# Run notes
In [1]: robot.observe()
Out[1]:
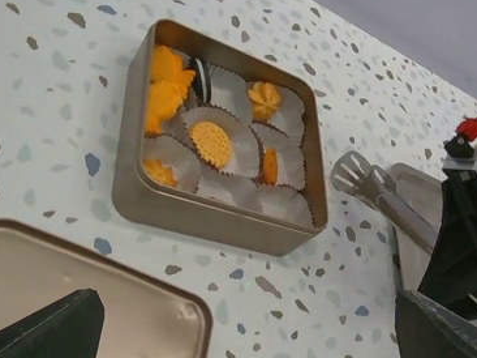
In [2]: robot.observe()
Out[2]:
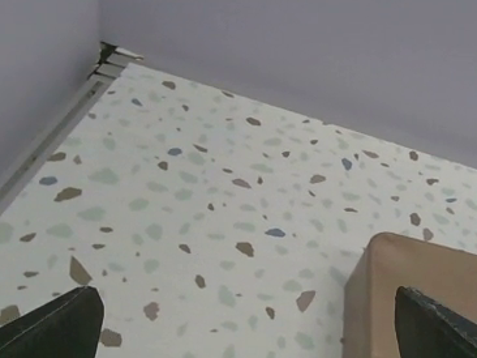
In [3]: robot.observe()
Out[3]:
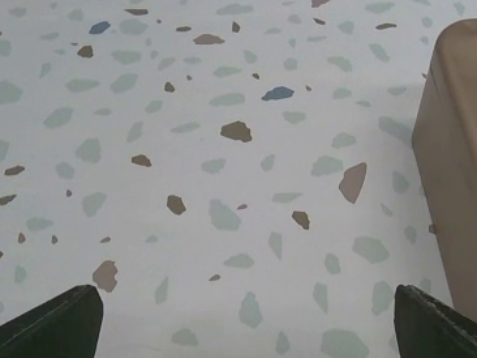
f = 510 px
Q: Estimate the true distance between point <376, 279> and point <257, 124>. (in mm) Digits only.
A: 115
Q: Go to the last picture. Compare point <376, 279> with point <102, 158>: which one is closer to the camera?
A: point <376, 279>
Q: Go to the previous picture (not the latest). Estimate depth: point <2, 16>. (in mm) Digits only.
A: 476
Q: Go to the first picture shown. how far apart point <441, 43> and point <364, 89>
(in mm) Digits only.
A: 231
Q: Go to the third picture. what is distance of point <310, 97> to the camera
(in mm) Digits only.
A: 306
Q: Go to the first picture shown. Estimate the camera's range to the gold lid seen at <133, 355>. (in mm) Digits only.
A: 368
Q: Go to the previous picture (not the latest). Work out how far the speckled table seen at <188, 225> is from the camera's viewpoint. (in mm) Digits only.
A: 478
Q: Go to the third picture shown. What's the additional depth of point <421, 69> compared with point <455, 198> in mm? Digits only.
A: 105
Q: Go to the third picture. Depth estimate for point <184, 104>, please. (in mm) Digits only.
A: 313
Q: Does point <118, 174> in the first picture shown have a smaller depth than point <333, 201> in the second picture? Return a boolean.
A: True
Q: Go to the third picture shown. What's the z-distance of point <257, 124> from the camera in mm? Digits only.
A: 296
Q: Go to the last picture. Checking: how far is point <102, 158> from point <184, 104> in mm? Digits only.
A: 59
